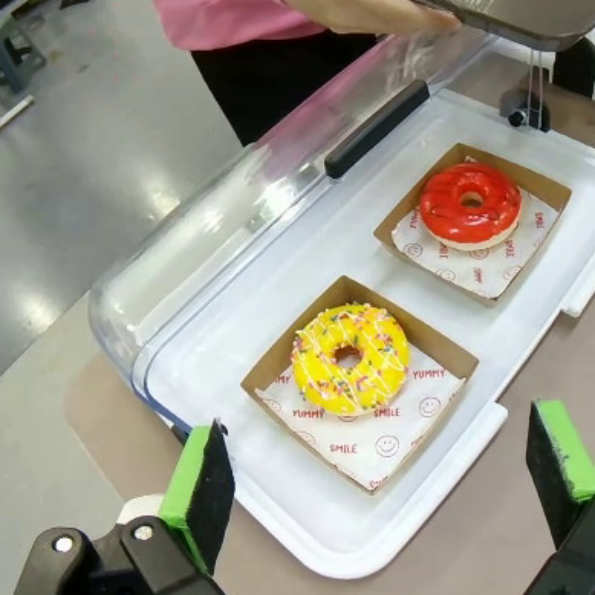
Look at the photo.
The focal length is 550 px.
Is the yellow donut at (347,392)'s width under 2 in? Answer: No
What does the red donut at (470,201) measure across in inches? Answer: 4 in
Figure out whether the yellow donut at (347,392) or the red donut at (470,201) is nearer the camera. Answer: The yellow donut
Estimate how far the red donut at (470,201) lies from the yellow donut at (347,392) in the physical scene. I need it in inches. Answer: 8 in
